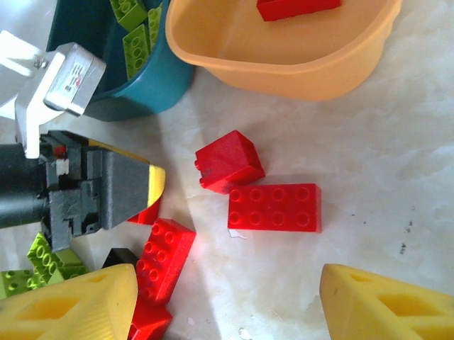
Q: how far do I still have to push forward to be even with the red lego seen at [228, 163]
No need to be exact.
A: 115mm
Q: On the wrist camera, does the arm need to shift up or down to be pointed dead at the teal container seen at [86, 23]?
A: up
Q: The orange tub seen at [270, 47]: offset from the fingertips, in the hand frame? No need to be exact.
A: 38mm right, 66mm up, 194mm forward
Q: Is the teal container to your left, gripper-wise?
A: yes
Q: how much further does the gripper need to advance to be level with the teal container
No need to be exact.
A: 310mm
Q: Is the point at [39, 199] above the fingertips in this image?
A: yes
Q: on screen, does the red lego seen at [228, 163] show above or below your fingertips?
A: above
